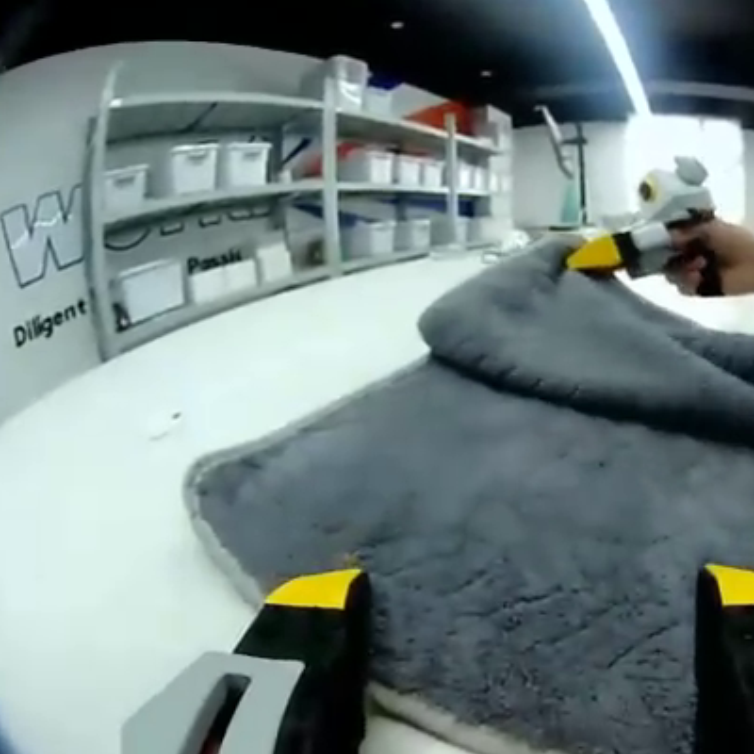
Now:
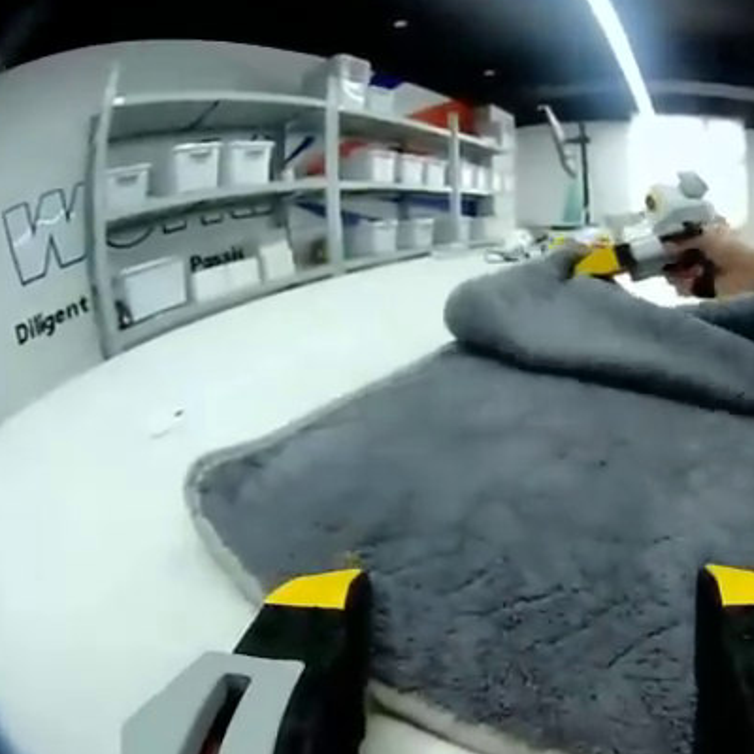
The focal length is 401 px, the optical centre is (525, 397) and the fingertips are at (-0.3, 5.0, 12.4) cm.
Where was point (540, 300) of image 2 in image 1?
[530, 303]
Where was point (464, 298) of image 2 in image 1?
[450, 304]
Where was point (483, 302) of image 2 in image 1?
[471, 307]
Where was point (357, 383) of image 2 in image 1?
[356, 384]
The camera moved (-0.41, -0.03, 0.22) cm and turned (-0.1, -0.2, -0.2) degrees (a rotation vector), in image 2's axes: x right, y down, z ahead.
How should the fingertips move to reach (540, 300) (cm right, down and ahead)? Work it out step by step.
Match in image 1: (530, 303)
Lens distortion: small
With the camera's turn undone = (530, 303) rotated by (0.1, 0.2, 0.2) degrees = (532, 302)
Disparity in x = 532 - 540 = -8 px, too small to triangulate
Depth by eye ≈ 35.4 cm
Right of the camera ≈ 1.3 cm
Down from the camera ≈ -8.8 cm
From the fingertips = (right, down, depth) - fingertips = (1.3, -8.8, 35.4) - (-0.3, 5.0, 12.4) = (1.6, -13.8, 23.0) cm
Between the fingers? no
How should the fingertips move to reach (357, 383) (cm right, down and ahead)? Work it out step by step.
Match in image 1: (356, 384)
Lens distortion: small
With the camera's turn undone = (356, 384) rotated by (0.1, 0.2, 0.2) degrees = (358, 383)
Disparity in x = 358 - 357 = 1 px, too small to triangulate
Depth by eye ≈ 28.2 cm
Right of the camera ≈ -12.6 cm
Down from the camera ≈ -1.1 cm
From the fingertips = (right, down, depth) - fingertips = (-12.6, -1.1, 28.2) - (-0.3, 5.0, 12.4) = (-12.3, -6.1, 15.8) cm
Between the fingers? no
